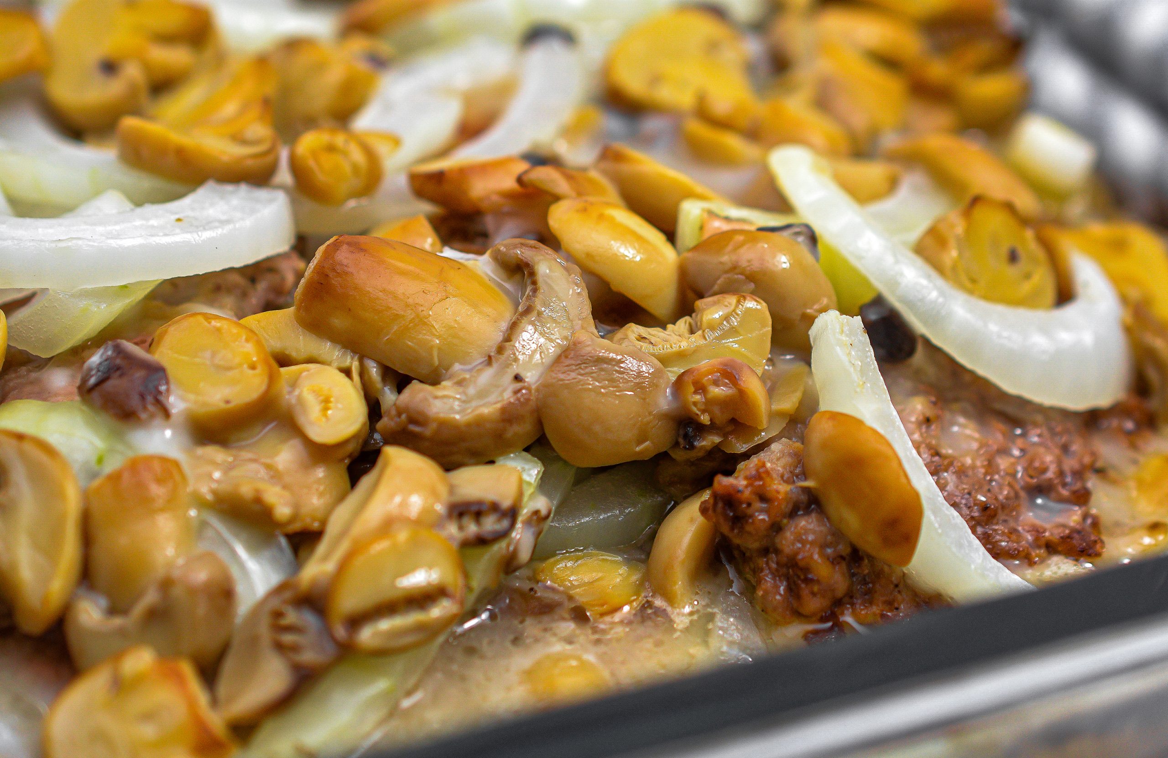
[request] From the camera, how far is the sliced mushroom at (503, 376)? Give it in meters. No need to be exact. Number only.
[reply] 0.14
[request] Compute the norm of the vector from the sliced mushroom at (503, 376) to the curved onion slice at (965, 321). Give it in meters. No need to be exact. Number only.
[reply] 0.06
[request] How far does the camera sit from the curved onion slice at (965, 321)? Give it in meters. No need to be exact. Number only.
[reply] 0.16
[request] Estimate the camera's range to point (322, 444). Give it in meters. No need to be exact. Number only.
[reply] 0.14
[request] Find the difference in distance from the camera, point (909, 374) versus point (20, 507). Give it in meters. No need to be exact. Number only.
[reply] 0.04
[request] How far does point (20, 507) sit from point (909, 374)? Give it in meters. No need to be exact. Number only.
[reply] 0.11
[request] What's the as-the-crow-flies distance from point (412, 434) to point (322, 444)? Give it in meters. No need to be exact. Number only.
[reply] 0.01
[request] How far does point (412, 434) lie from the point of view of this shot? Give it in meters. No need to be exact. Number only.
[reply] 0.14
